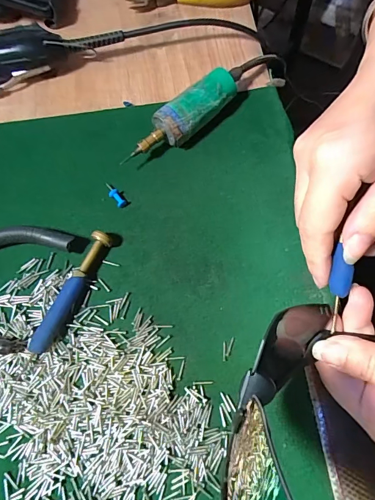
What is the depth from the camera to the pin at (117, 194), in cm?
27.1
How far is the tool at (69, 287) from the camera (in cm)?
24.3
